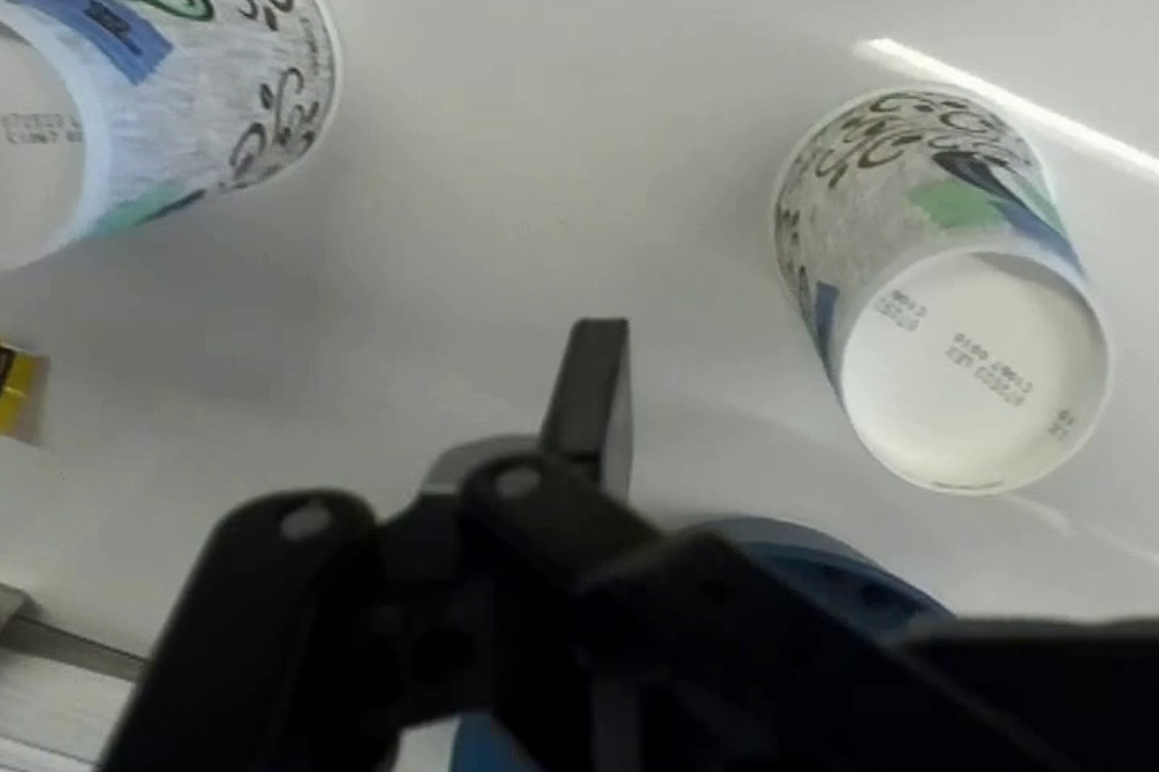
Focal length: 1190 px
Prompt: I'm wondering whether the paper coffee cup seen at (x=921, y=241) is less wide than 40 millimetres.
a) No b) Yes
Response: a

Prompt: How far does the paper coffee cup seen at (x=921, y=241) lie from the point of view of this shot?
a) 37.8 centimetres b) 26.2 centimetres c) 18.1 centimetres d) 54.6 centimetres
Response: b

